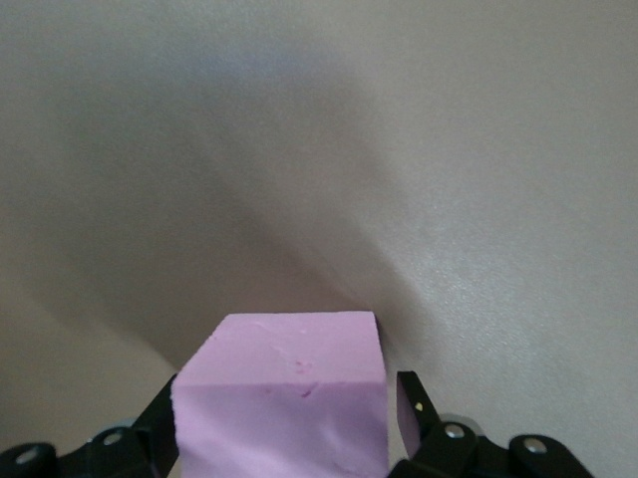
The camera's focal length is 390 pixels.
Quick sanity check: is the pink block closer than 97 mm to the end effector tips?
Yes
